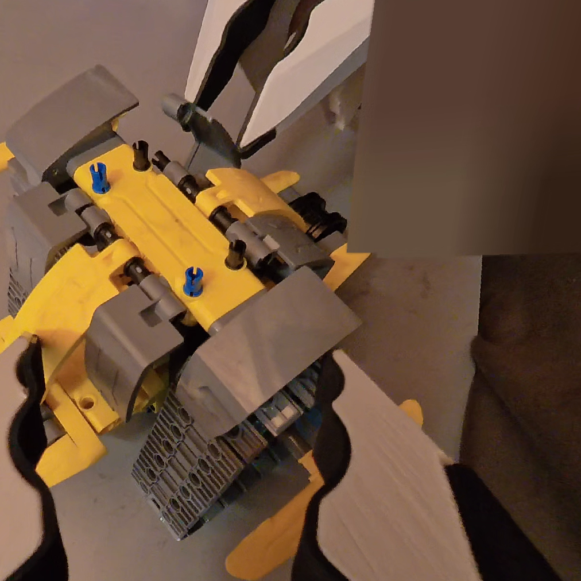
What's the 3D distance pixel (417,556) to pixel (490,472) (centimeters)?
20.1 cm
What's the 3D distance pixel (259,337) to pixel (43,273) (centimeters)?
7.5 cm
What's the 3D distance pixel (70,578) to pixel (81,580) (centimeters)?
0.6 cm
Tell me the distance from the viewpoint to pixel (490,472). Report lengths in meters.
0.246 m
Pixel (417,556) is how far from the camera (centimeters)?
6.9 cm
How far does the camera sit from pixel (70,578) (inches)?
6.9 in
